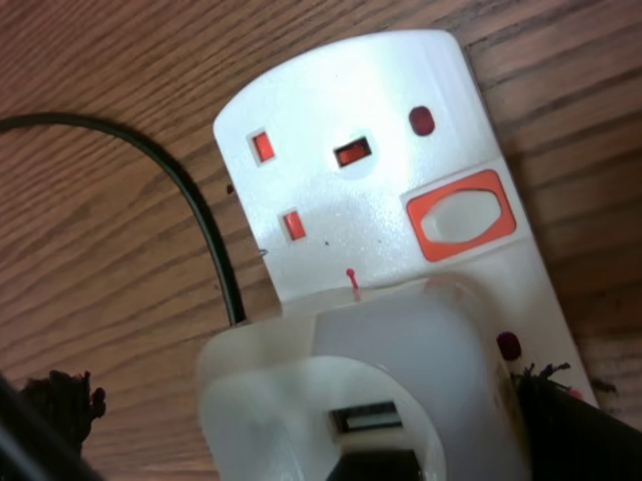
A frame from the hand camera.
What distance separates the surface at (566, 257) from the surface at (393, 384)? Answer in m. 0.068 metres
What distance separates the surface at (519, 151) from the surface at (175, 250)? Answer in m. 0.121 metres
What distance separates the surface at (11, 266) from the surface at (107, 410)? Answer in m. 0.085 metres
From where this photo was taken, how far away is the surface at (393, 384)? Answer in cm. 7.4 centimetres
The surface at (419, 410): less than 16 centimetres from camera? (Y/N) Y
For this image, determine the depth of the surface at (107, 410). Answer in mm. 196 millimetres
